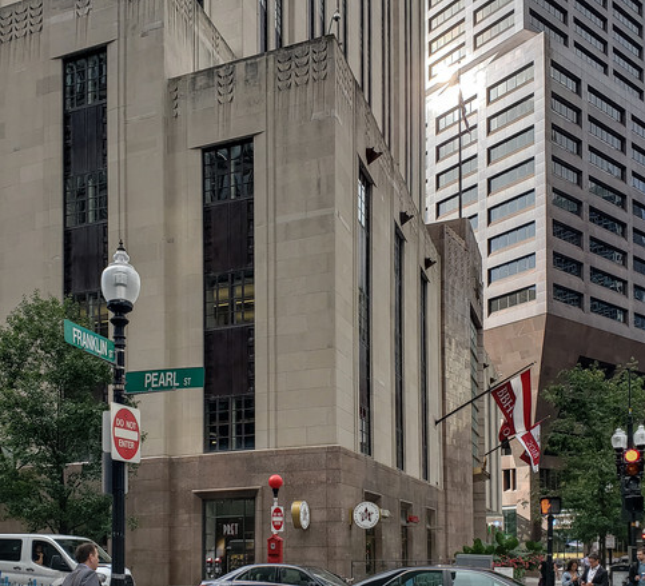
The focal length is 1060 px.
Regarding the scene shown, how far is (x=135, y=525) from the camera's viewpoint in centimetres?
3141

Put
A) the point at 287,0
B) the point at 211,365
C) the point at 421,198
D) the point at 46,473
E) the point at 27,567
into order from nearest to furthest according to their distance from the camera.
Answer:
the point at 27,567 < the point at 46,473 < the point at 211,365 < the point at 287,0 < the point at 421,198

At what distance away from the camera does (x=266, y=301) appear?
34369 millimetres

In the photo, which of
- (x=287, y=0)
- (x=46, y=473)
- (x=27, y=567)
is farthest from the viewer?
(x=287, y=0)

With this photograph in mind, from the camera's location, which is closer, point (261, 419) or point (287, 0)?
point (261, 419)

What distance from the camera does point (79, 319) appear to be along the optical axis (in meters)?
30.8

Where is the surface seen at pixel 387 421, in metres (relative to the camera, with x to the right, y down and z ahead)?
(2.55, 5.01, 41.37)

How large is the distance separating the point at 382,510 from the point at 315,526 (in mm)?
5720

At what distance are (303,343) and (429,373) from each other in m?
20.0

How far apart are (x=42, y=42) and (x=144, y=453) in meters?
15.8

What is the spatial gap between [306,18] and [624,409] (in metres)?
27.7

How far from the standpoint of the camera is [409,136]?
76.2 meters

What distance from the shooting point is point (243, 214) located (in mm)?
35442

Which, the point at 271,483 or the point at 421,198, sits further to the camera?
the point at 421,198

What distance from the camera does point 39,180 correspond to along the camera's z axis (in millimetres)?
38013

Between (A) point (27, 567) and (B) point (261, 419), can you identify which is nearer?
(A) point (27, 567)

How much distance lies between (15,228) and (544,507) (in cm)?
2086

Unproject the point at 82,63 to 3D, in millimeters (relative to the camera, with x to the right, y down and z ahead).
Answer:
(-8775, -8386, 38370)

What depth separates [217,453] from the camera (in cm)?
3413

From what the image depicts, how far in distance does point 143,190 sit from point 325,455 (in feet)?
36.5

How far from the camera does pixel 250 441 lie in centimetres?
3426

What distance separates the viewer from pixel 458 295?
60301mm

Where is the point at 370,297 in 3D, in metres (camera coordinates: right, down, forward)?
(1.80, 0.15, 39.63)
